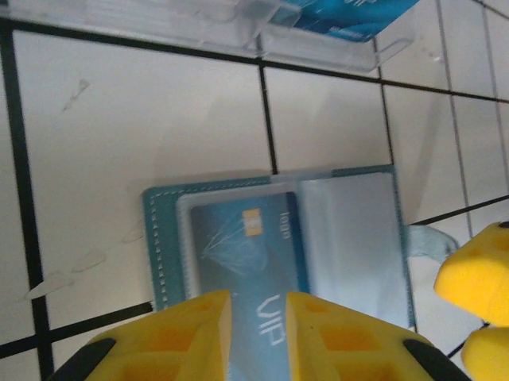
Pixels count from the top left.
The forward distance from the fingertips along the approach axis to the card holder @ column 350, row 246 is 0.066 m.
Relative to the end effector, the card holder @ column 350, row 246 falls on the right.
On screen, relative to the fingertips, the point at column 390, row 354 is lower.
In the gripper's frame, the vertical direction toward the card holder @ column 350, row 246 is down.
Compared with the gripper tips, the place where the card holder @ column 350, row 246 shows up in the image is higher.
